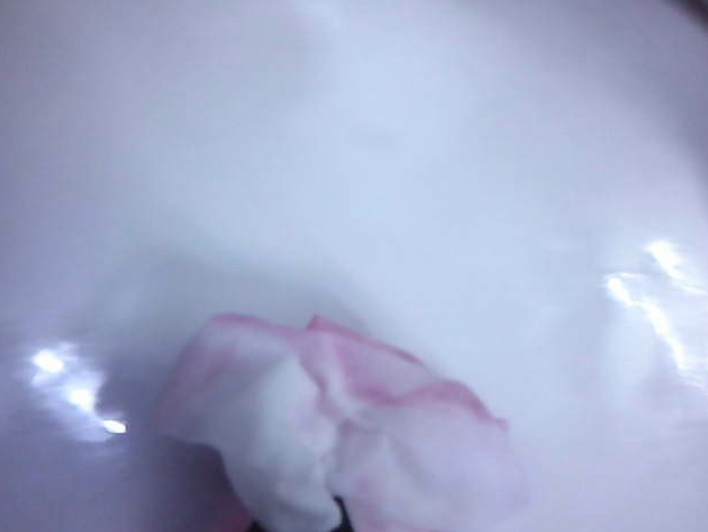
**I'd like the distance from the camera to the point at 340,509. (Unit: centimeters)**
8.2 centimeters.

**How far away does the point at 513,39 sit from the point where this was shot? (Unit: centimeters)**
16.3 centimeters.

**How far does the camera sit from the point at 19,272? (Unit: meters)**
0.114 meters.

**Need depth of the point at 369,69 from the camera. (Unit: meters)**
0.147 meters.

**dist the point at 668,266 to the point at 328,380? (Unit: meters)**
0.128 meters.

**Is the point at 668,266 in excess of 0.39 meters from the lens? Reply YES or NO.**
NO.

